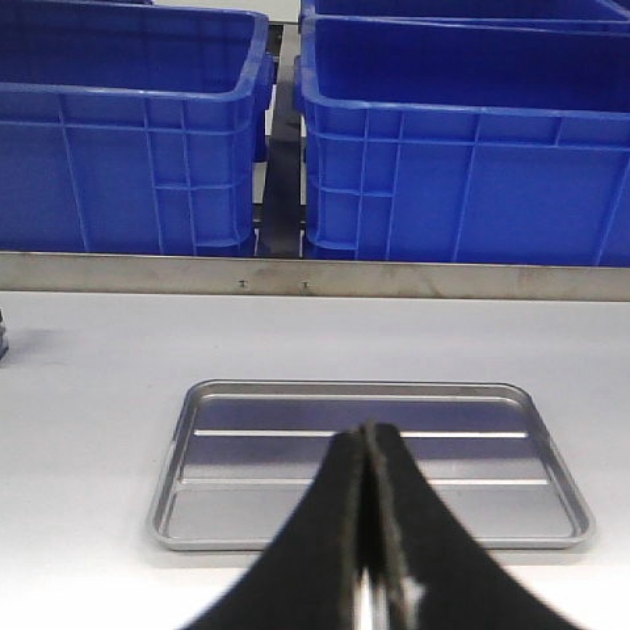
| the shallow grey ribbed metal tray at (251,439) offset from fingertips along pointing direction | 25.3 cm |
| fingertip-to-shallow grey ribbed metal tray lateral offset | left by 7.0 cm |
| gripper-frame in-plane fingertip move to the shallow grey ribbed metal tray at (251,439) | left by 7.0 cm; down by 15.4 cm |
